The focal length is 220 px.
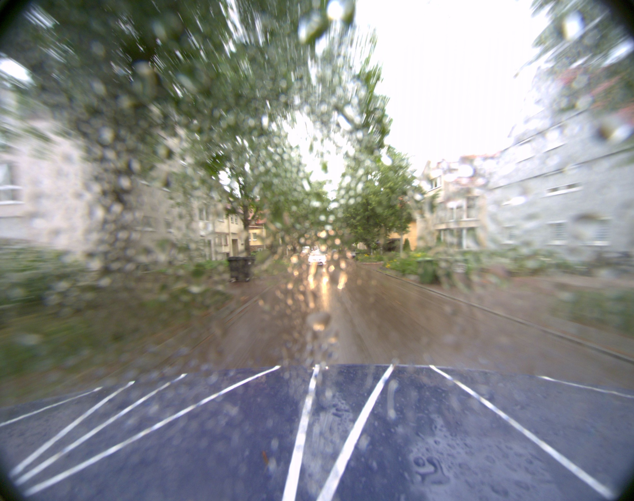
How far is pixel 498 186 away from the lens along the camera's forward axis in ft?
50.9

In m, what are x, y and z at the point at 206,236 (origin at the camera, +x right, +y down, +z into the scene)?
(-9.85, -1.45, 19.57)

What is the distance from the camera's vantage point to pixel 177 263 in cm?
1370

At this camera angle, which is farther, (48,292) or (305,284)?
(305,284)

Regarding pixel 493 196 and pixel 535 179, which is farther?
pixel 493 196

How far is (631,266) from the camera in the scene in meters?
8.82

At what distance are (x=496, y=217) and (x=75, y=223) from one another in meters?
25.1

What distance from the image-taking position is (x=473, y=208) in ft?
78.9

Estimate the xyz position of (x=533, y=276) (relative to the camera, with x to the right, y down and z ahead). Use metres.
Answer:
(9.10, 1.00, 9.43)

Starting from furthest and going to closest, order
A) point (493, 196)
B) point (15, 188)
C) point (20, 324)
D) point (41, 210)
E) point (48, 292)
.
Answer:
point (493, 196) → point (15, 188) → point (41, 210) → point (48, 292) → point (20, 324)

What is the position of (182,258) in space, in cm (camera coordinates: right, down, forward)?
(-817, 32, 1344)

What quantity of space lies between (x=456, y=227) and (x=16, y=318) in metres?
25.1

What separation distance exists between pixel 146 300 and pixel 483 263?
14.3 metres

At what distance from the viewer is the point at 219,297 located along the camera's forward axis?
671cm

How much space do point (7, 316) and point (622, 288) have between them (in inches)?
662

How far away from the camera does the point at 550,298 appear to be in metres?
6.62

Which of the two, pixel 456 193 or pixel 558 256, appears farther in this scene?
pixel 456 193

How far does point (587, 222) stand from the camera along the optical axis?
10437 millimetres

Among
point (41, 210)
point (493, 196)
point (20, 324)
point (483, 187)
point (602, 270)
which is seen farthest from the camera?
point (483, 187)

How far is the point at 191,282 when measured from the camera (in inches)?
470

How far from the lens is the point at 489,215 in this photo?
16.4 metres

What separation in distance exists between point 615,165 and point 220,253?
2643cm

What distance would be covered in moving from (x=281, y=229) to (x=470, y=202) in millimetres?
21228
